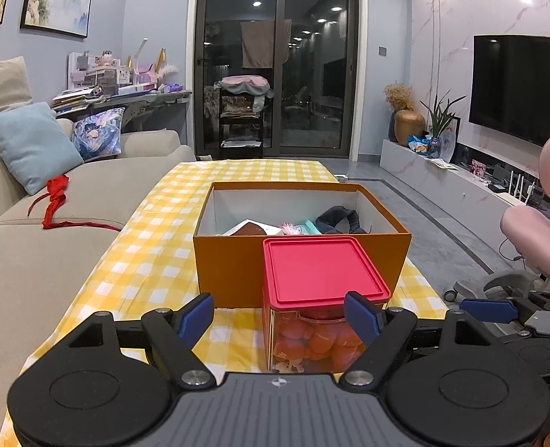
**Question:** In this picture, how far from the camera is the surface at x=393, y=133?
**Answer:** 2502 mm

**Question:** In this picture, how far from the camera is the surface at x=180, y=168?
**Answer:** 988 mm

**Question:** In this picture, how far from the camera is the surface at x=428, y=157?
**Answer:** 1959 mm

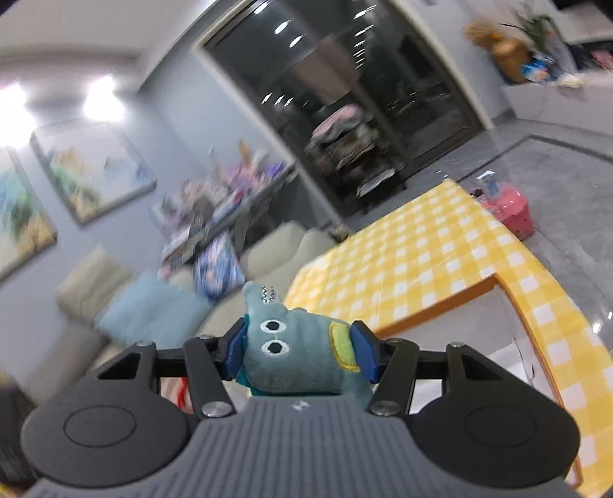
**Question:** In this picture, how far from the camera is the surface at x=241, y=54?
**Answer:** 2137 mm

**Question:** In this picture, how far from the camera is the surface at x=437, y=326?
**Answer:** 265 mm

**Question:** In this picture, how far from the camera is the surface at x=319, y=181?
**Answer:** 2584 mm

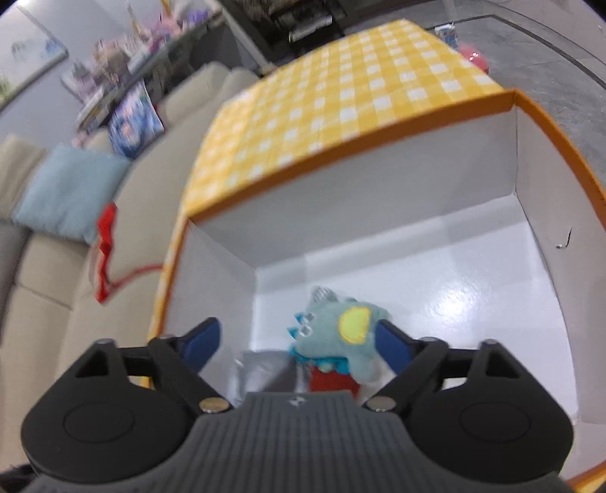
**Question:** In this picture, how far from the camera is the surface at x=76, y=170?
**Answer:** 832 mm

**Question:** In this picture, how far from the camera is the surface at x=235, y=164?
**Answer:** 485 mm

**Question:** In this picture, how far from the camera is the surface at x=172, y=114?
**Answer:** 992 mm

